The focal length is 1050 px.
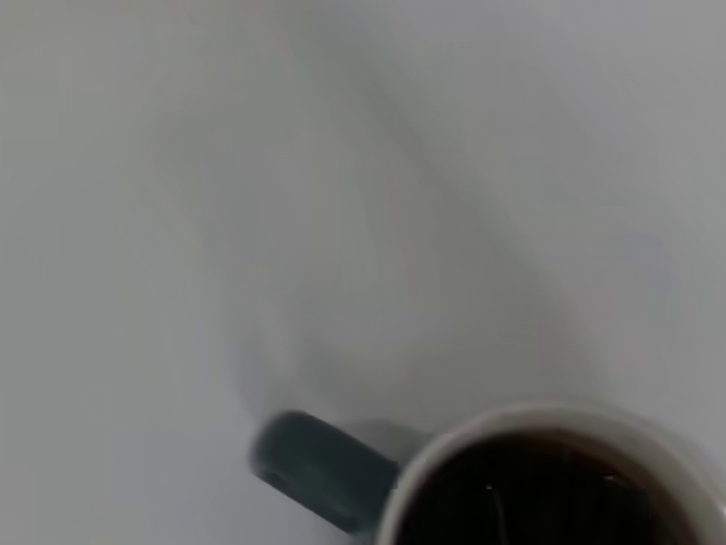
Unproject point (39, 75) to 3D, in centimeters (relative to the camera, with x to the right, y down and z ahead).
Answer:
(-10.8, -6.6, 35.0)

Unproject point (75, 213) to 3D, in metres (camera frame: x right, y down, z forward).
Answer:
(-0.092, -0.019, 0.335)

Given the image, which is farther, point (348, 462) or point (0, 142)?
point (0, 142)

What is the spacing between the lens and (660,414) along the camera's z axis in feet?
1.047

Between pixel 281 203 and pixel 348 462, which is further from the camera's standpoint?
pixel 281 203

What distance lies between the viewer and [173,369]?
31.9 cm

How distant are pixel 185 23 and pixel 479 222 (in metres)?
0.121

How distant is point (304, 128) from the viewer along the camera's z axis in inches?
13.65

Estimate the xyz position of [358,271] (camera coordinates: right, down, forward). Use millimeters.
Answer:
(-1, 0, 331)

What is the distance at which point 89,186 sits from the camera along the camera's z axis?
0.338 metres

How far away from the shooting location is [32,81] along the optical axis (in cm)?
34.9

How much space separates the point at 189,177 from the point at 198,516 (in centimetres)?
10.7

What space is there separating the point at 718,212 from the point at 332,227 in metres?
0.122

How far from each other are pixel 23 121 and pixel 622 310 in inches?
7.93

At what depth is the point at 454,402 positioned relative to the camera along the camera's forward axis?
31.9 cm

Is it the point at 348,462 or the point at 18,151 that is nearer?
the point at 348,462

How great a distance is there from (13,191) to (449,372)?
0.150 m

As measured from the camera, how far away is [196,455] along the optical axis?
31.1 centimetres

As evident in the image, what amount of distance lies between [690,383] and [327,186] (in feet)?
0.414

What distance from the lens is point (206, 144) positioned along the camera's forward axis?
0.344 meters

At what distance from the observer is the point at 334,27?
0.359 meters
